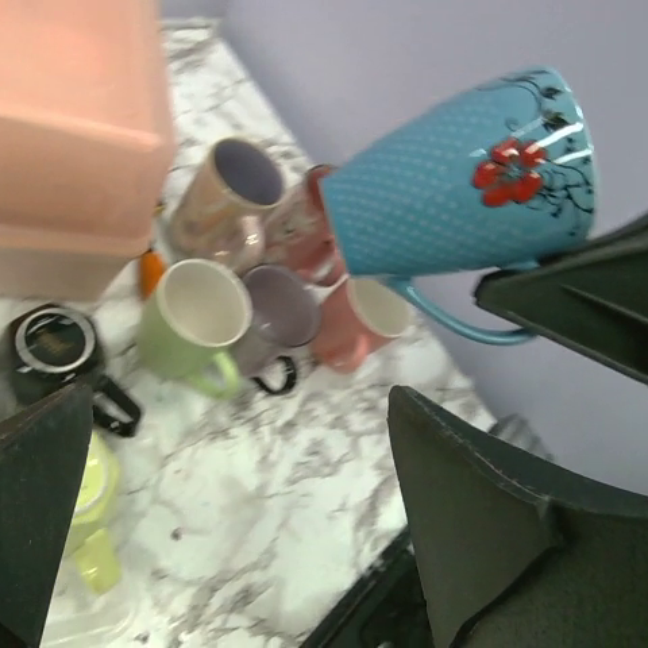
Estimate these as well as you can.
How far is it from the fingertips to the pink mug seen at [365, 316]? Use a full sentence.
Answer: From the end effector fingertips to the pink mug seen at [365, 316] it is 17.1 inches.
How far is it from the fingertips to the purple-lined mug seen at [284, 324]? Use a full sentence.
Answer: From the end effector fingertips to the purple-lined mug seen at [284, 324] it is 15.2 inches.
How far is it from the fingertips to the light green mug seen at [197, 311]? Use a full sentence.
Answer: From the end effector fingertips to the light green mug seen at [197, 311] it is 13.2 inches.
